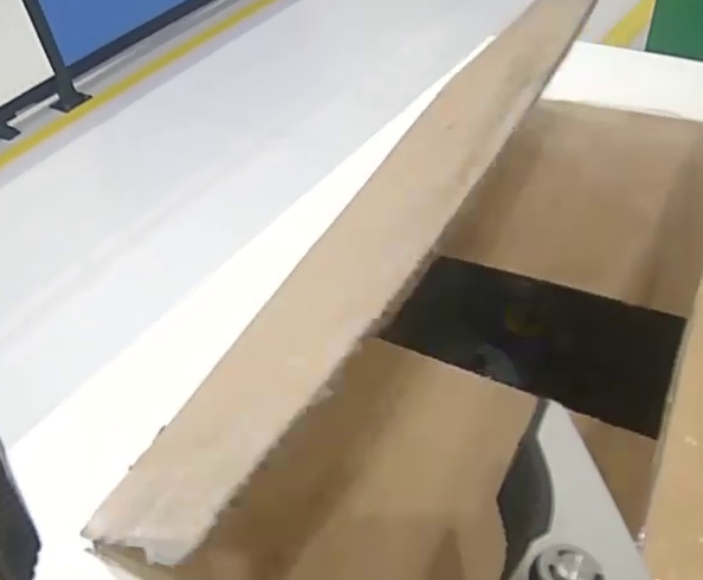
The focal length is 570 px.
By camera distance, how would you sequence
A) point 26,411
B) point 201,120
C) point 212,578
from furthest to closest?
point 201,120, point 26,411, point 212,578

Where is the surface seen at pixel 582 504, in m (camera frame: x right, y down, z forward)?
(0.038, 0.035, 0.095)

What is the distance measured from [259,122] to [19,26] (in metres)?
0.990

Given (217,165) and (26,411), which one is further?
(217,165)

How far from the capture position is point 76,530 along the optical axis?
324 millimetres

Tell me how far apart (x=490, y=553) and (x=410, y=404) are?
0.054 m

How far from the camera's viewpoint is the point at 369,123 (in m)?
1.942

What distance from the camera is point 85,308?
1414mm

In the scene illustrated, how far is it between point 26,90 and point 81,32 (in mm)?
325

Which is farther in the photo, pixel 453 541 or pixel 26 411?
pixel 26 411

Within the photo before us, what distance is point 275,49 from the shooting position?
241.2 cm

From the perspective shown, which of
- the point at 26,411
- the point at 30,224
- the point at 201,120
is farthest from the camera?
the point at 201,120

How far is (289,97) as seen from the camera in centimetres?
212.4

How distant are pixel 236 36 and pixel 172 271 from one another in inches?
58.06

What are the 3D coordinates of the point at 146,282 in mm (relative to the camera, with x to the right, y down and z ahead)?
(-543, -28, 1474)

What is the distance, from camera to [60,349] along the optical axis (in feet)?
4.313

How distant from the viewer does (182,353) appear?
42.9 cm

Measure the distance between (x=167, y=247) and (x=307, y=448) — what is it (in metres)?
1.485

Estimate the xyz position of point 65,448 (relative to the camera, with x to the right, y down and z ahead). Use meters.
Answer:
(-0.202, 0.111, 0.368)

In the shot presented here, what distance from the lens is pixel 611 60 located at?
716 mm

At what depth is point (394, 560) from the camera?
155mm

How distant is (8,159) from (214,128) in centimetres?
80.5
